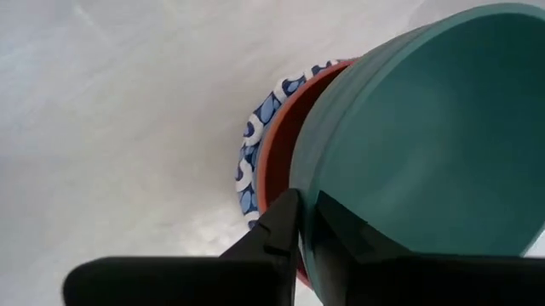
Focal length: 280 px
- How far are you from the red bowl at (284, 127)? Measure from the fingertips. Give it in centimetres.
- Right now, the red bowl at (284, 127) is 6.8 centimeters from the gripper tips.
